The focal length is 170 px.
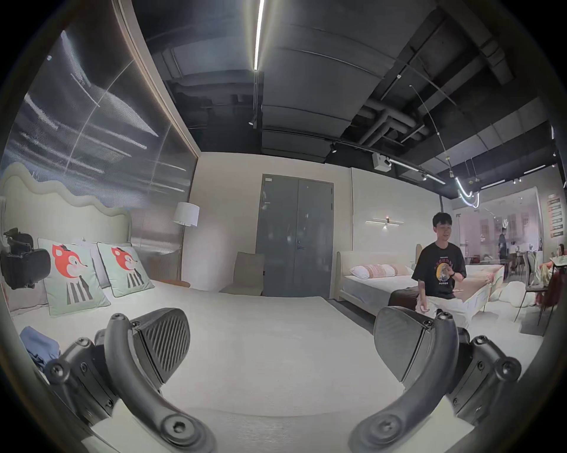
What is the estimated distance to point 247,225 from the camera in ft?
9.72

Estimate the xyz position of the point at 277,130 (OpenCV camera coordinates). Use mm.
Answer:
(-99, -1563, 2419)

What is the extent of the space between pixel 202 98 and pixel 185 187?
75.06 inches

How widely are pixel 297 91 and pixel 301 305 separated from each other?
2.29 meters

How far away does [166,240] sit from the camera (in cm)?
215.3

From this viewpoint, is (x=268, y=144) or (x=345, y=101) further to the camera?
(x=268, y=144)

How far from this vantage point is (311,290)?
9.770 feet

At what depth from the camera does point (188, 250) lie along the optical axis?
2733mm

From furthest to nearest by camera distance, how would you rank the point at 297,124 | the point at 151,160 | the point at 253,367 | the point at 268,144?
1. the point at 268,144
2. the point at 297,124
3. the point at 151,160
4. the point at 253,367

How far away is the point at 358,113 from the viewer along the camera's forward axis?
2.57 metres

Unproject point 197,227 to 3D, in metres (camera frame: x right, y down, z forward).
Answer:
(-1.577, -0.003, 2.819)

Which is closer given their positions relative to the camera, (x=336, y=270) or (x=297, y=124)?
(x=297, y=124)

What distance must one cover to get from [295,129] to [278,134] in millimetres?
318

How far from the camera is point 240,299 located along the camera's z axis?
119.0 cm

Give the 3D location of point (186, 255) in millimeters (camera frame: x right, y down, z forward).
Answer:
(-1777, 520, 2711)

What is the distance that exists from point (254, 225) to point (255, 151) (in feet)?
5.03

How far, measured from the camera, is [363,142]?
316.1 cm

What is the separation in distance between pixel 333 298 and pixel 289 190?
2267 mm

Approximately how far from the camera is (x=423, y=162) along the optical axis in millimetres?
2706

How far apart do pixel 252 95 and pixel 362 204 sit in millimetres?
3155

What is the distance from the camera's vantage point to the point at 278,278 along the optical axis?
115.04 inches

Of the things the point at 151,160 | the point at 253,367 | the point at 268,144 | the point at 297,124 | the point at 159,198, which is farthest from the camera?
the point at 268,144

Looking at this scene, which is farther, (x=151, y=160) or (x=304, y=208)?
(x=304, y=208)
